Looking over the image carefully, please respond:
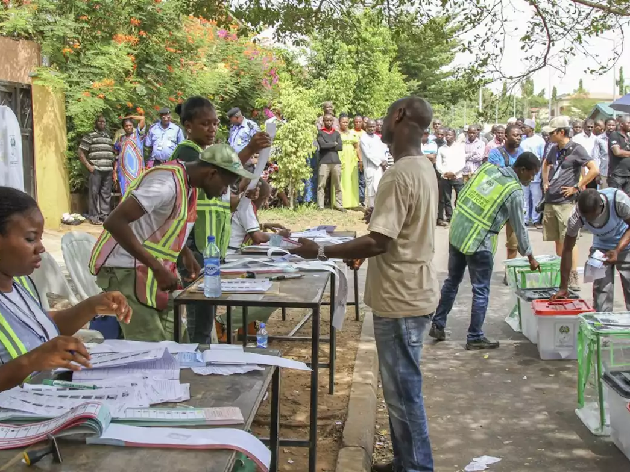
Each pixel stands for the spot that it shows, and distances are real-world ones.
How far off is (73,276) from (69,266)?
0.32 ft

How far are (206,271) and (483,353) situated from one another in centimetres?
377

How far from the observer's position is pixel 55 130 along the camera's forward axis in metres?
13.0

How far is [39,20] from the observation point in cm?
1225

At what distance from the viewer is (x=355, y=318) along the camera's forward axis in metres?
7.91

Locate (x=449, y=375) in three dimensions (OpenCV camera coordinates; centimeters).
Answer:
(117, 121, 620)

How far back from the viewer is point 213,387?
2.46 metres

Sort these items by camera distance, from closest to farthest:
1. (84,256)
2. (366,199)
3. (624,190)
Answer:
(84,256)
(624,190)
(366,199)

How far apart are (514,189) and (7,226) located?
489cm

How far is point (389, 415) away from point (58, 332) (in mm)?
1825

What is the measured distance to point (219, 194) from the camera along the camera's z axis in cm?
415

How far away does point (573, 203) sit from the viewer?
354 inches

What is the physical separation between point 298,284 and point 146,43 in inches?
431

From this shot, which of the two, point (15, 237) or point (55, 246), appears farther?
point (55, 246)

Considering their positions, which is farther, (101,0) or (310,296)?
(101,0)

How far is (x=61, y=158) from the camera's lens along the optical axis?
13275mm

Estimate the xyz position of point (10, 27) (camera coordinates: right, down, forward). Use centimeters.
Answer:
(-493, -338, 1179)

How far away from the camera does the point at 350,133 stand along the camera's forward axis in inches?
633

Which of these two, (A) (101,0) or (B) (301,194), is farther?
(B) (301,194)

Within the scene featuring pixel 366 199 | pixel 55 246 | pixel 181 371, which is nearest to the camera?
pixel 181 371

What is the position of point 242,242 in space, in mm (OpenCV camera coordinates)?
(-617, 54, 6101)

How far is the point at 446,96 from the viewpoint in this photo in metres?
37.5

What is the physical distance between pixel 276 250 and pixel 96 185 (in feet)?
29.1
